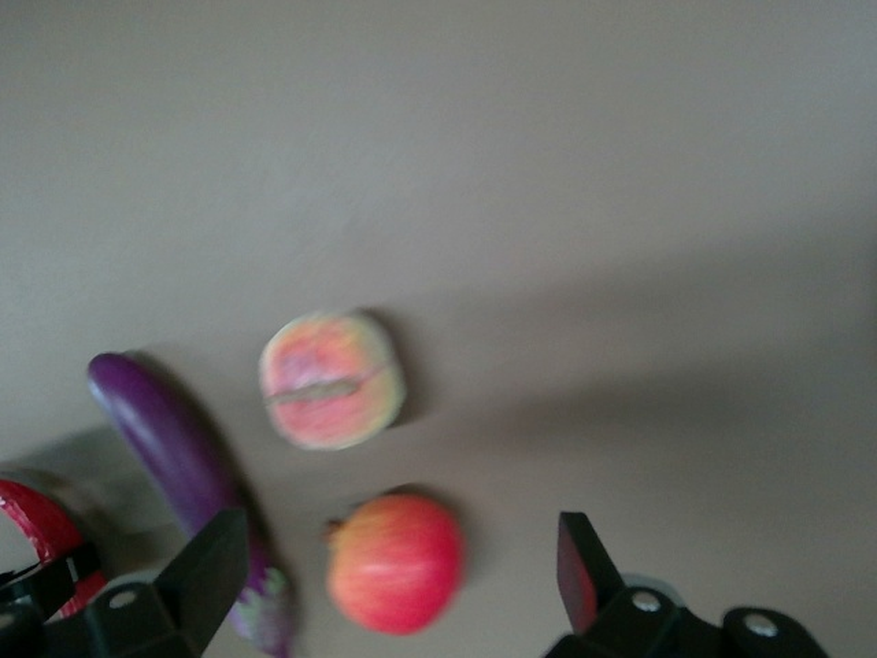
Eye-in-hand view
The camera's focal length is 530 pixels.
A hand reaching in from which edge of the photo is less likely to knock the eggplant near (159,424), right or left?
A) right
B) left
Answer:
A) right
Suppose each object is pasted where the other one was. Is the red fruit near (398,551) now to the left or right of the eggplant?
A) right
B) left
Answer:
B) left
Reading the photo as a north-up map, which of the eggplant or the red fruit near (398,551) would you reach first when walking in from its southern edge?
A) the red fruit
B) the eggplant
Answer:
A) the red fruit
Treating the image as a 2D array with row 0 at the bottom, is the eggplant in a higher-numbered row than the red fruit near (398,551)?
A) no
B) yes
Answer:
B) yes
